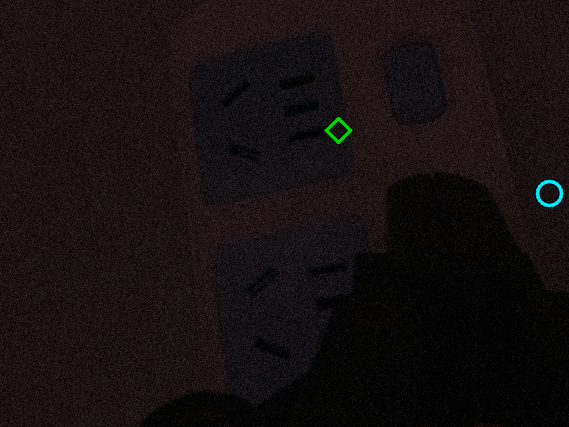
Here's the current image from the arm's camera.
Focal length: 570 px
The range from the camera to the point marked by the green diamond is 0.123 m.
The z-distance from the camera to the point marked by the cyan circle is 0.134 m.
